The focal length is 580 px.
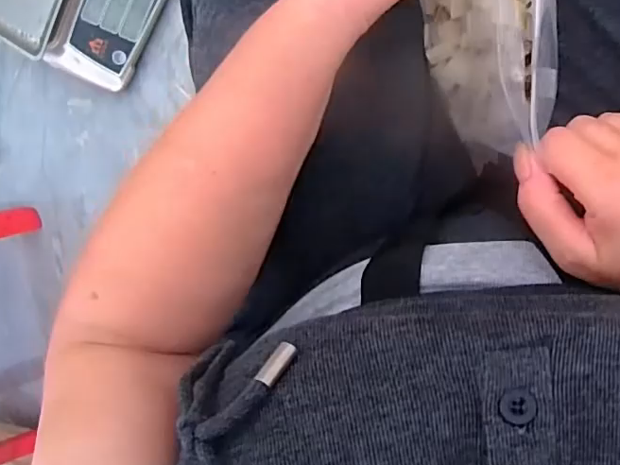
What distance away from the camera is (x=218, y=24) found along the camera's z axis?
0.34 meters

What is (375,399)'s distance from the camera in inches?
7.33

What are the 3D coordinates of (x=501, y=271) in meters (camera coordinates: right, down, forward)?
(0.099, 0.022, 0.294)

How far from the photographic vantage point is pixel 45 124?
822mm

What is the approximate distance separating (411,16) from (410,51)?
23 mm

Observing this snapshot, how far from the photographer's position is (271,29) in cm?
26.5

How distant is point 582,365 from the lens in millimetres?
178

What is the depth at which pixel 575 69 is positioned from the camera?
12.10 inches

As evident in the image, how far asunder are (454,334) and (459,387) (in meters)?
0.02

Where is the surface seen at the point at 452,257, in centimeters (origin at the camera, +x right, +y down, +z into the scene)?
(7.6, 1.4, 30.8)

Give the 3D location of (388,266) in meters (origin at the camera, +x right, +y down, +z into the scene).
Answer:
(0.042, 0.018, 0.312)

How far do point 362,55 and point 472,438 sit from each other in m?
0.25

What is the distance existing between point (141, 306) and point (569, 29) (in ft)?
0.94

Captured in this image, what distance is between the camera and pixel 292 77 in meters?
0.26

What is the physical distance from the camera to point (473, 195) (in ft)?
1.22

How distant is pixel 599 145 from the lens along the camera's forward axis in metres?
0.24
